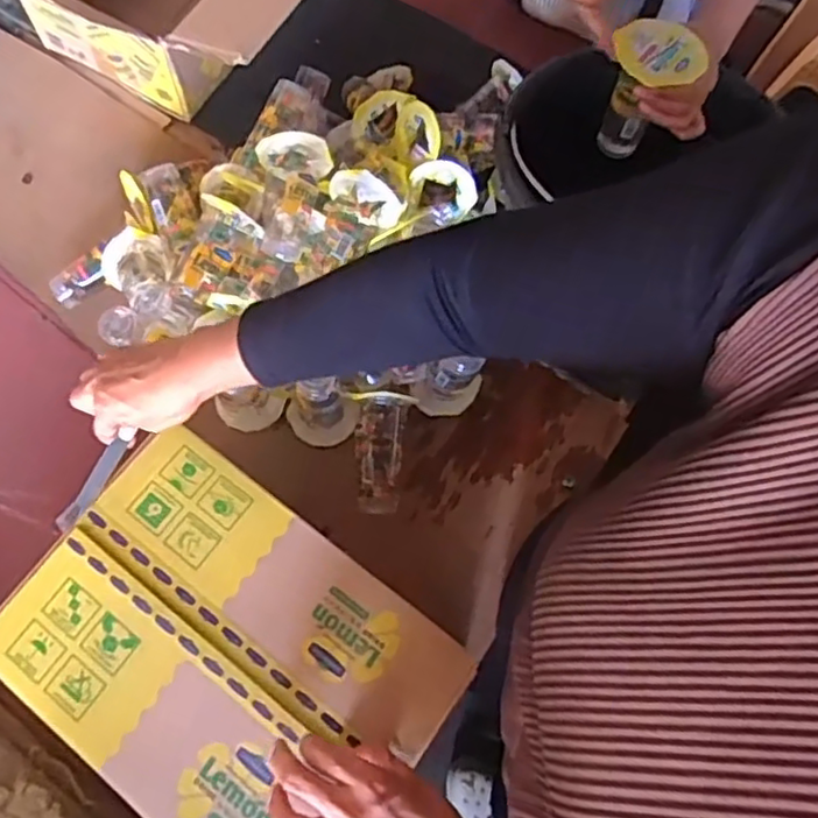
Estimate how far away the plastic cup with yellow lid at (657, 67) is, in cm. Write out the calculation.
Edges: (696, 35), (598, 146)
Physical size ≈ 14.2 cm
Size in pixels = √((696 − 598)² + (146 − 35)²) = 148 px
Focal length ≈ 740 px
Distance = focal length × physical size ÷ size in pixels = 740 × 14.2 ÷ 148 = 71.0 cm
